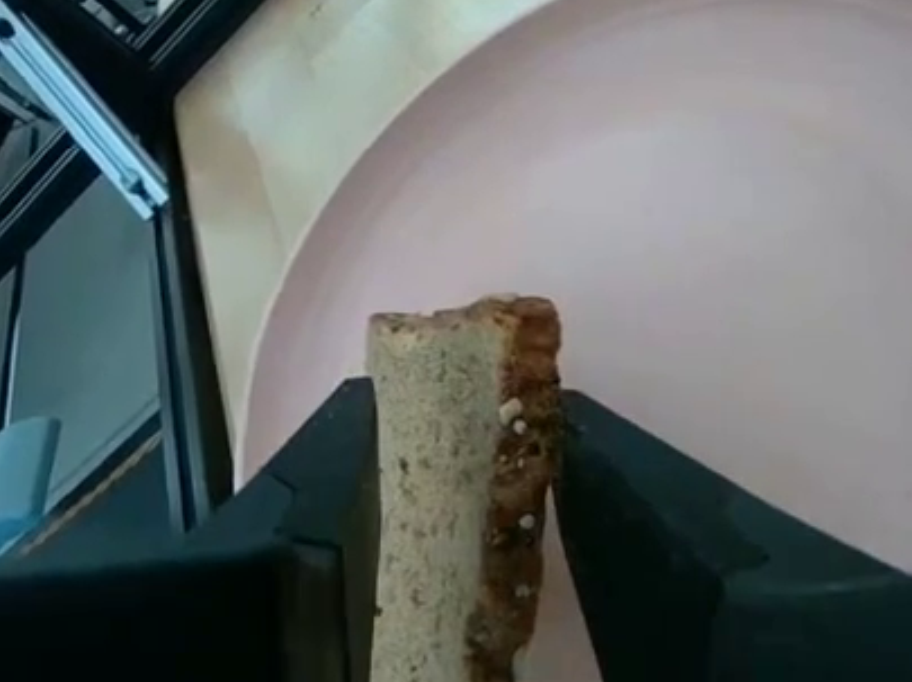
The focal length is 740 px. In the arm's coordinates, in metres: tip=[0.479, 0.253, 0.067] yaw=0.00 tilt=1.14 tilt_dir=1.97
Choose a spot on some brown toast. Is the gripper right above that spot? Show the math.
Brown toast: at (462, 485)
Where the gripper would land: (494, 423)
Gap right in the picture ≈ 0.000 m
Gap up in the picture ≈ -0.012 m
Picture right, in the arm's axes = (cos(yaw), sin(yaw)) = (cos(0.00), sin(0.00)) = (1.000, 0.000)
Picture up, in the arm's axes = (-sin(yaw), cos(yaw)) = (0.000, 1.000)
Move = gap right · picture right + gap up · picture up = 0.000 · (1.000, 0.000) + (-0.012) · (0.000, 1.000) = (0.000, -0.012) m
Goal = tip + move = (0.479, 0.253) + (0.000, -0.012) = (0.479, 0.241) m
Length of the move = √(0.000² + (-0.012)²) = 0.012 m
Lined up (within 0.02 m)? 0.012 < 0.02, so yes
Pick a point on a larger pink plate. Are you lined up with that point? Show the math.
Larger pink plate: at (789, 235)
Where the gripper would land: (494, 423)
Gap right in the picture ≈ 0.039 m
Gap up in the picture ≈ 0.050 m
Picture right, in the arm's axes = (cos(yaw), sin(yaw)) = (cos(0.00), sin(0.00)) = (1.000, 0.000)
Picture up, in the arm's axes = (-sin(yaw), cos(yaw)) = (0.000, 1.000)
Move = gap right · picture right + gap up · picture up = 0.039 · (1.000, 0.000) + 0.050 · (0.000, 1.000) = (0.039, 0.050) m
Goal = tip + move = (0.479, 0.253) + (0.039, 0.050) = (0.518, 0.303) m
Length of the move = √(0.039² + 0.050²) = 0.063 m
Lined up (within 0.02 m)? 0.063 ≥ 0.02, so no
